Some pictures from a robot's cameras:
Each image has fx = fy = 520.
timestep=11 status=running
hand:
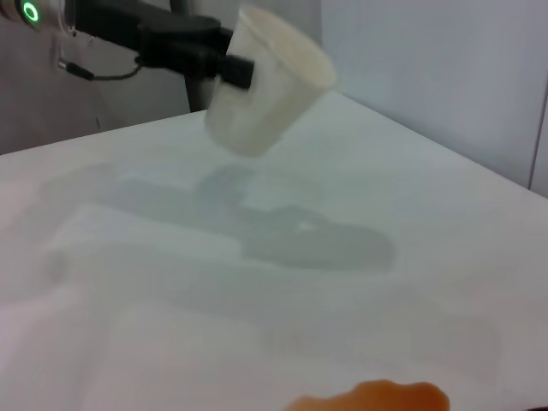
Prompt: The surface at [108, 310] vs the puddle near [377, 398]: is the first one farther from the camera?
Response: Yep.

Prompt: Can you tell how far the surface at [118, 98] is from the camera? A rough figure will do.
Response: ~2032 millimeters.

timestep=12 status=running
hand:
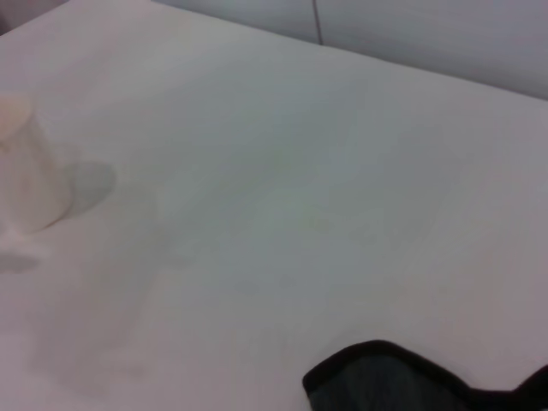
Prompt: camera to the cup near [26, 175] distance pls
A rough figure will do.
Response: ~353 millimeters.

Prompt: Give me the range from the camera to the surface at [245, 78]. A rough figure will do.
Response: ~497 millimeters.

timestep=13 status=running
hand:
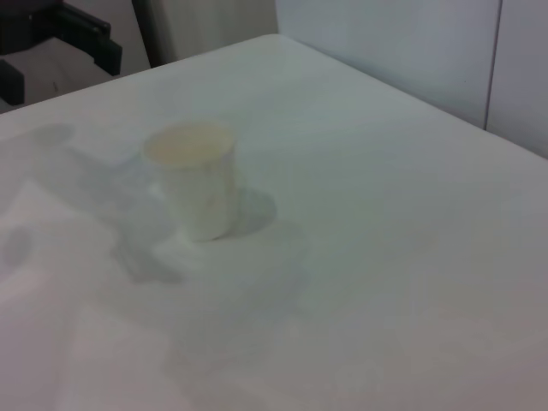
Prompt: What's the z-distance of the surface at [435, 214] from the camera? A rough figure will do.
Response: ~437 millimeters.

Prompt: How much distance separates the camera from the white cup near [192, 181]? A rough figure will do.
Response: ~391 millimeters.

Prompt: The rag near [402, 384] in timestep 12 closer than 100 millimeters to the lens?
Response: Nope.

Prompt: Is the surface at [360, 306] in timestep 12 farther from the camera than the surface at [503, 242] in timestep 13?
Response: Nope.

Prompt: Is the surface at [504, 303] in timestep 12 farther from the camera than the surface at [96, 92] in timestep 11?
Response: Nope.

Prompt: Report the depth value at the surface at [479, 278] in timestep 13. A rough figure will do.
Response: ~376 millimeters.

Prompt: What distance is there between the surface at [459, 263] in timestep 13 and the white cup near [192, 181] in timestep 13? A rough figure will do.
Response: ~209 millimeters.

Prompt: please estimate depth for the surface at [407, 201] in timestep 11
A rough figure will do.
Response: ~533 millimeters.

